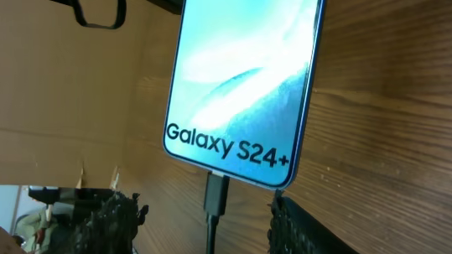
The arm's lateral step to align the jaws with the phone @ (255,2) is 2.2 centimeters right.
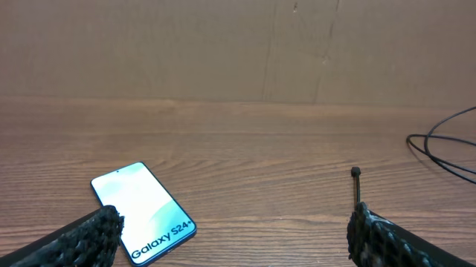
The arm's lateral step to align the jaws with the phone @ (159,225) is 9.1 centimeters left.
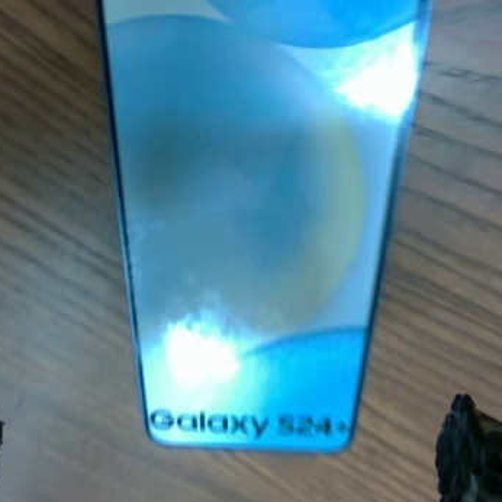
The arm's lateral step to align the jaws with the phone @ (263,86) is 1.0 centimeters right.
